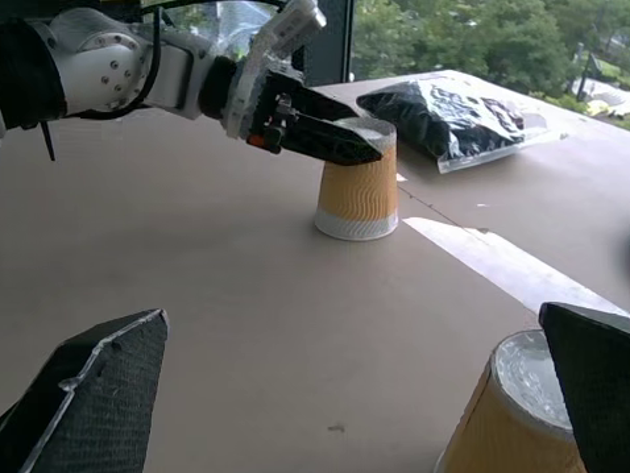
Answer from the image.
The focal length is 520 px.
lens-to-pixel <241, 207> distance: 0.46 meters
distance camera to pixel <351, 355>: 0.31 meters
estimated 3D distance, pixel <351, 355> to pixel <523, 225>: 0.22 meters
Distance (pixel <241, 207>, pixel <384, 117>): 0.24 meters
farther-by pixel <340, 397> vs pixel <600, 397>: 0.20 meters
